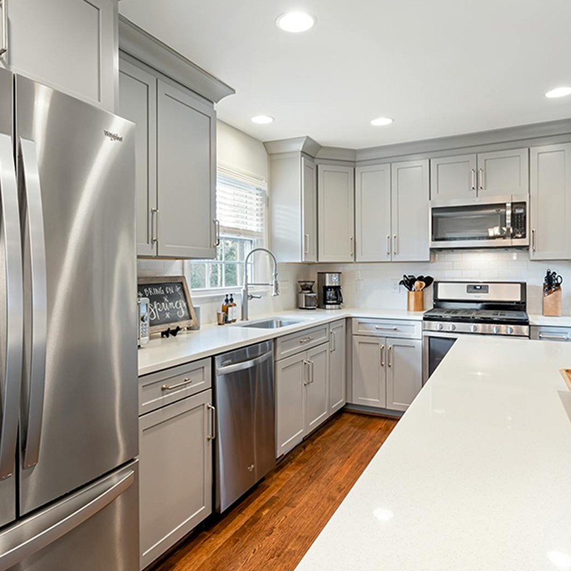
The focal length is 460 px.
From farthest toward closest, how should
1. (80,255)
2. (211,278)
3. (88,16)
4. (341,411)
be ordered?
(341,411), (211,278), (88,16), (80,255)

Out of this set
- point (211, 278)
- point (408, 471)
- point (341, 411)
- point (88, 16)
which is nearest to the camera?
point (408, 471)

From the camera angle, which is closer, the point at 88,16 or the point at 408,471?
the point at 408,471

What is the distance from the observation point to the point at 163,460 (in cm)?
198

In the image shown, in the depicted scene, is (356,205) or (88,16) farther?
(356,205)

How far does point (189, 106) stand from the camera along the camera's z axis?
8.44 ft

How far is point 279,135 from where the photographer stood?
3.89 metres

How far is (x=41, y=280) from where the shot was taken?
115 cm

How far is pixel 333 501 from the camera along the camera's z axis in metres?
2.67

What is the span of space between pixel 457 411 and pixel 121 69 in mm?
2006

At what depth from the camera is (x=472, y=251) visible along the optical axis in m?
4.21

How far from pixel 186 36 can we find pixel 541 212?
305 cm

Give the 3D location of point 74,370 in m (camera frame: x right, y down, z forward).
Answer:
(-0.60, 0.24, 1.30)

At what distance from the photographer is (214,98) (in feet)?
9.09

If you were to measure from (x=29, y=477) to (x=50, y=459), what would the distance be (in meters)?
0.07

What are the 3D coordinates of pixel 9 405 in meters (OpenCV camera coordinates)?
(-0.65, 0.28, 1.09)

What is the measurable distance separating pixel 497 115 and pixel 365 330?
6.59ft

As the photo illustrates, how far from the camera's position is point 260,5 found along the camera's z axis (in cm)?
194

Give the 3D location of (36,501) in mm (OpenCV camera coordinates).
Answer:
(-651, 563, 1210)

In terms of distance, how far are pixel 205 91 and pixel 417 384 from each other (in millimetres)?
2813

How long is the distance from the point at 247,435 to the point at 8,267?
179 cm

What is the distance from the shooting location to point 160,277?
9.46ft

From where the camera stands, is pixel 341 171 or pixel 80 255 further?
pixel 341 171
